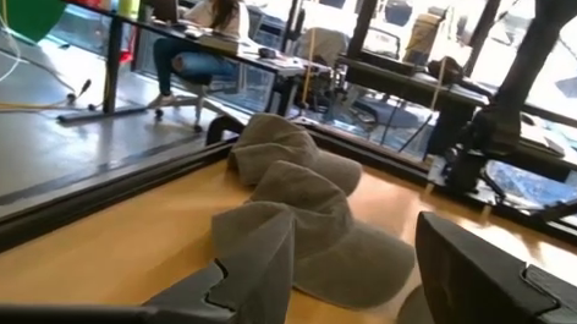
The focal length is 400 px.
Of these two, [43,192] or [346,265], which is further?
[43,192]

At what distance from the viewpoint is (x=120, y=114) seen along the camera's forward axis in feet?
11.010

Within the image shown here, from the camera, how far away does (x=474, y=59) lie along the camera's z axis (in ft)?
4.419

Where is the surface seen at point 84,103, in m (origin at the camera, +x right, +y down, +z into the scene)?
(-1.693, -0.490, 3.375)

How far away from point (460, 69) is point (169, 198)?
116.7 centimetres

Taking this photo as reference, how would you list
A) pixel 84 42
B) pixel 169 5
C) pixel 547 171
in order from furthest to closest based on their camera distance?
pixel 84 42
pixel 169 5
pixel 547 171

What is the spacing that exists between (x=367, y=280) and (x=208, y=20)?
9.964 feet

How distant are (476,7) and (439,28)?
154 mm

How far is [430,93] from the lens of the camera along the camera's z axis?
113.1 centimetres

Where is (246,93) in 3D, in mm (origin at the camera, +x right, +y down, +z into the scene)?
(-383, -630, 3665)

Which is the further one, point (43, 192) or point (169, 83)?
point (169, 83)

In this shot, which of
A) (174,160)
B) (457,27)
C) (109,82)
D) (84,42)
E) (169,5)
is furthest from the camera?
(84,42)

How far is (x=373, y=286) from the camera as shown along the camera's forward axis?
38.4 cm

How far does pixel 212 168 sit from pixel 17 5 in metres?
3.663

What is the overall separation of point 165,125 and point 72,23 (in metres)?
2.008

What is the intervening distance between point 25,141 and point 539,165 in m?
2.775

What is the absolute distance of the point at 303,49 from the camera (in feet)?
9.992

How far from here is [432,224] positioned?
89 mm

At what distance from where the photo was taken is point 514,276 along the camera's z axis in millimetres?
66

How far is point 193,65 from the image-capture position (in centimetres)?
336.2

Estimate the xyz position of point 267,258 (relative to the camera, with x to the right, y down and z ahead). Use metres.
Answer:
(-0.004, 0.019, 0.077)

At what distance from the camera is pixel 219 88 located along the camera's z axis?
140.72 inches
